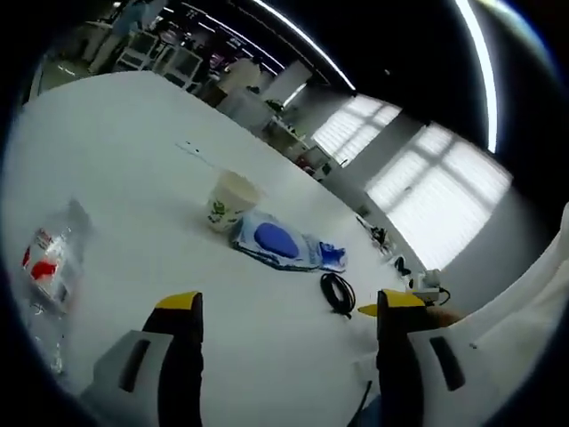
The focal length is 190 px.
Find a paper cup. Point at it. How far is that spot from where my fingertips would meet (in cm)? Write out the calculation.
Where the fingertips would meet: at (286, 284), depth ≈ 12.4 cm
Paper cup: at (234, 196), depth ≈ 24.9 cm
Forward = object depth − fingertip depth = 24.9 − 12.4 = 12.5 cm
Right of the fingertips ≈ -7.5 cm
Down from the fingertips ≈ -7.2 cm
Total distance = √(forward² + right² + down²) = √(12.5² + (-7.5)² + (-7.2)²) = 16.3 cm
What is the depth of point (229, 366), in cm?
14.0
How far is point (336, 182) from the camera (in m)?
1.662
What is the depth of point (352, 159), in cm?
318.2
